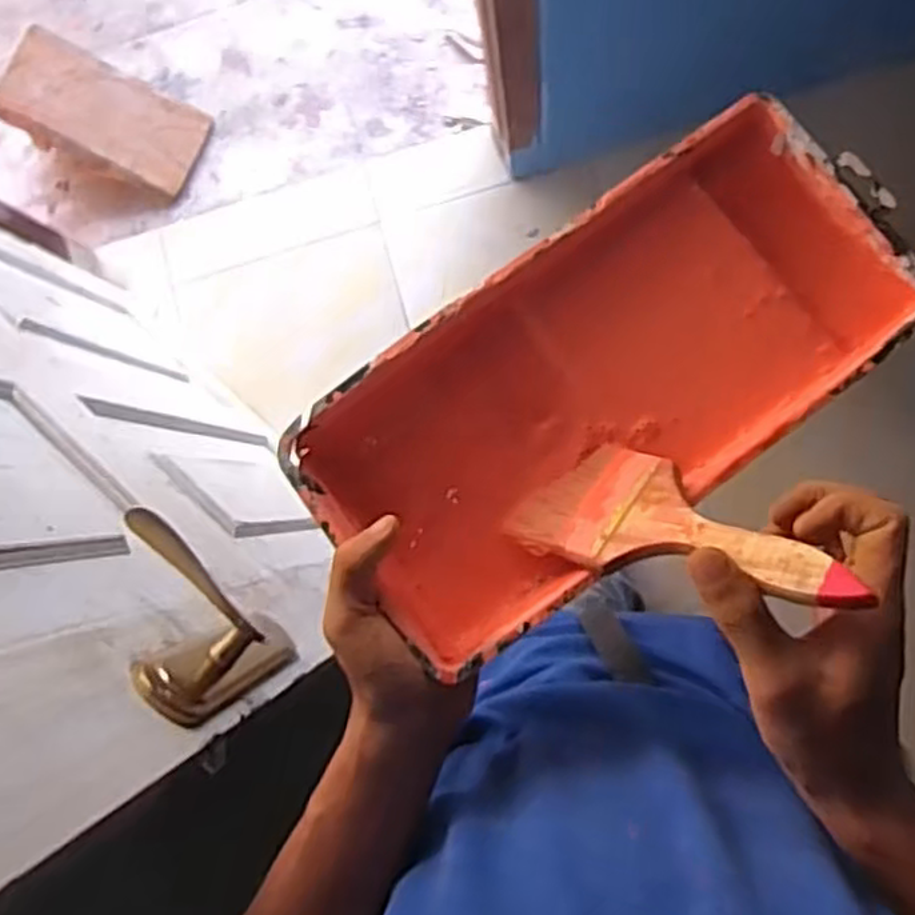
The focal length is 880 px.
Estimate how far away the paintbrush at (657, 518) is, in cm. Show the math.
Opposite edges: (505, 530), (871, 590)
True size across the view ~ 17.9 cm
Size in pixels = sqrt((871 - 505)**2 + (590 - 530)**2) = 371 px
Depth = focal length * true size / size in pixels = 880 * 17.9 / 371 = 42.5 cm
